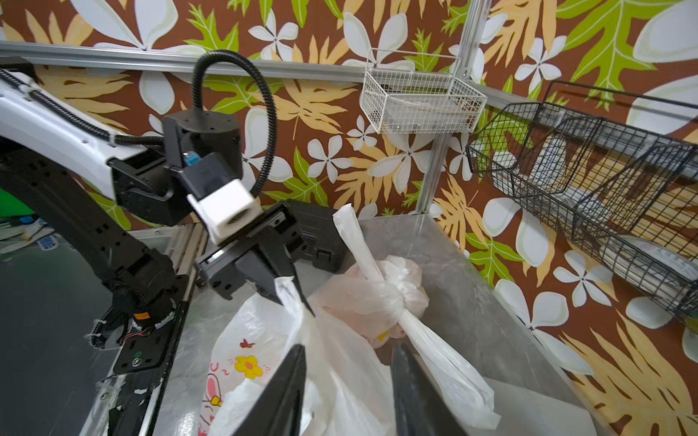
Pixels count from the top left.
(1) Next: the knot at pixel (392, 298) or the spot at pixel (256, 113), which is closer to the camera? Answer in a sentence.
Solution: Checking the knot at pixel (392, 298) against the spot at pixel (256, 113), the one with less depth is the knot at pixel (392, 298).
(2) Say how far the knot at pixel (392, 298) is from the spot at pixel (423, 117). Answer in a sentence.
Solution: Measured in 3D, the distance from the knot at pixel (392, 298) to the spot at pixel (423, 117) is 386 mm.
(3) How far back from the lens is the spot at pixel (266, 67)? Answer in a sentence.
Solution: Looking through the camera, the spot at pixel (266, 67) is about 546 mm away.
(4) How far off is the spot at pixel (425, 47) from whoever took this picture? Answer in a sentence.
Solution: Looking through the camera, the spot at pixel (425, 47) is about 637 mm away.
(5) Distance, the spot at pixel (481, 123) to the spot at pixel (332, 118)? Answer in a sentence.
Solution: Measured in 3D, the distance from the spot at pixel (481, 123) to the spot at pixel (332, 118) is 397 mm.
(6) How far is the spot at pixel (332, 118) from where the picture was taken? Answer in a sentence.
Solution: The spot at pixel (332, 118) lies at roughly 675 mm from the camera.
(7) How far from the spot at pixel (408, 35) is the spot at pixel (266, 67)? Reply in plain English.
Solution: Straight-line distance, the spot at pixel (266, 67) to the spot at pixel (408, 35): 356 mm.
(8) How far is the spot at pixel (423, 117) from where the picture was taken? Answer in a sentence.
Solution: Looking through the camera, the spot at pixel (423, 117) is about 556 mm away.
